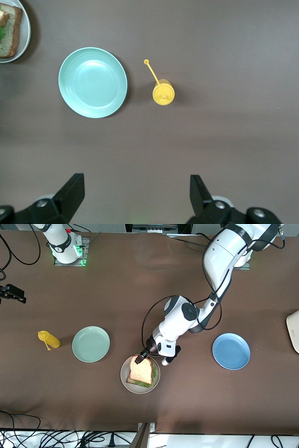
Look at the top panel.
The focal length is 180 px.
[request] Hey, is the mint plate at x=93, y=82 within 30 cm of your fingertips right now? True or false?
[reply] false
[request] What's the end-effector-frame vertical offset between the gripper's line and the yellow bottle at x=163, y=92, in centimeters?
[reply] up 7.7 cm
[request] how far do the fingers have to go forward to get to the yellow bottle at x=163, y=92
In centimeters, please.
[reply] about 22.7 cm
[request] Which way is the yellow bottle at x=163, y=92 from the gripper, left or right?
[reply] right
